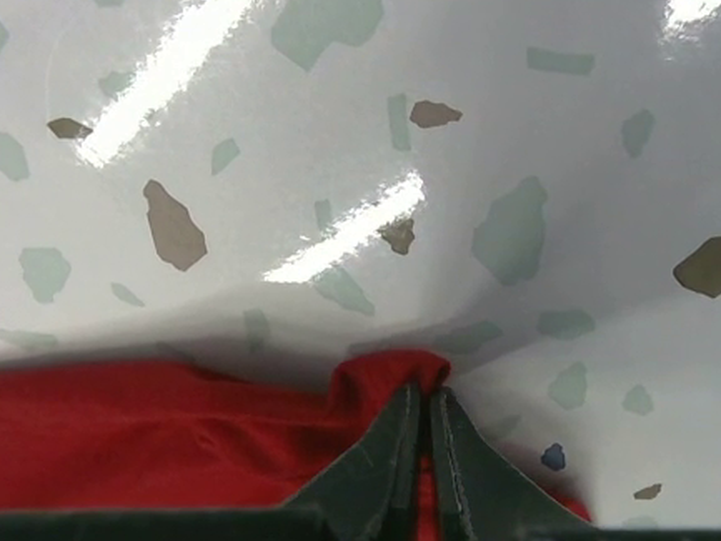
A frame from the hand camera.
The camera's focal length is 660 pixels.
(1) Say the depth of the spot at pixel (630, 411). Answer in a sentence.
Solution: The z-distance from the camera to the spot at pixel (630, 411) is 14.7cm.
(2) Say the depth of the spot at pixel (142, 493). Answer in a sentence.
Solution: The z-distance from the camera to the spot at pixel (142, 493) is 18.8cm.
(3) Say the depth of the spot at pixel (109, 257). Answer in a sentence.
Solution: The z-distance from the camera to the spot at pixel (109, 257) is 15.7cm.
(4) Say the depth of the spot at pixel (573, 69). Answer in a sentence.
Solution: The z-distance from the camera to the spot at pixel (573, 69) is 10.4cm.
